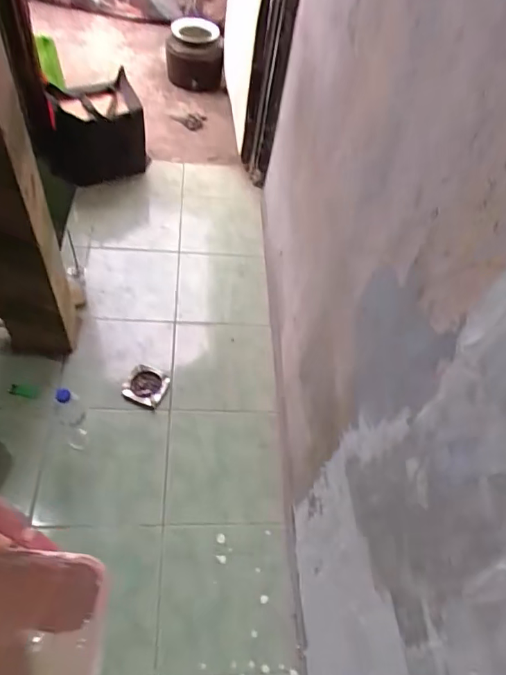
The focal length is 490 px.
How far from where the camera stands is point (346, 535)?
82.4 cm

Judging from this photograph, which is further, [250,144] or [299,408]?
[250,144]

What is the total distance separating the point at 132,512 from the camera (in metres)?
1.152

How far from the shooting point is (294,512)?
1.145 m

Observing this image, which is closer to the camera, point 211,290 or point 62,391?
point 62,391

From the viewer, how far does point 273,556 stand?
3.684ft

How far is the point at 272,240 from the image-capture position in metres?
1.605

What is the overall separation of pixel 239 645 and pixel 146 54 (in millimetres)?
2479

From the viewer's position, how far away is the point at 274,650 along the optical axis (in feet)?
3.356

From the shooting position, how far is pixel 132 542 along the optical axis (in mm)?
1122

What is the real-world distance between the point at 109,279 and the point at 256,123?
0.793 m

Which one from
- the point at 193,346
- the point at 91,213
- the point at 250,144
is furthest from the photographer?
the point at 250,144

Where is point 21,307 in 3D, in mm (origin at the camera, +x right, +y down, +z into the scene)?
(-583, -76, 1222)

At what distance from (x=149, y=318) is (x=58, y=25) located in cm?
168.9

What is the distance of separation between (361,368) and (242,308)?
61.6 cm

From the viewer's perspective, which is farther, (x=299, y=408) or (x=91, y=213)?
(x=91, y=213)

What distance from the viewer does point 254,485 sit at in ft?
3.912

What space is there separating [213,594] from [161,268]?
37.37 inches

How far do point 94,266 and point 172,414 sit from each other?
1.785 feet

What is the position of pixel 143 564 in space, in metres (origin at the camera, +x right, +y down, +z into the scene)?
(-0.249, 0.515, 1.103)

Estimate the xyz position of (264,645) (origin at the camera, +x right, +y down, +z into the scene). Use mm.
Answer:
(24, 652, 1028)

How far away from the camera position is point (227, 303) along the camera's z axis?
1496 mm

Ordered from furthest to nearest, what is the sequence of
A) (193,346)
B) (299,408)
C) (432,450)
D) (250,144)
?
(250,144) > (193,346) > (299,408) > (432,450)
